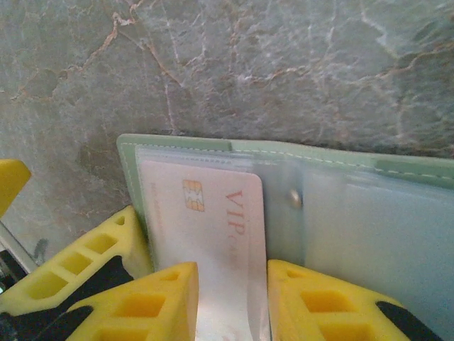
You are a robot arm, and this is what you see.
Question: Q: how far are the fingertips from the wallet at <177, 142>, in m? Round it.
Answer: 0.05 metres

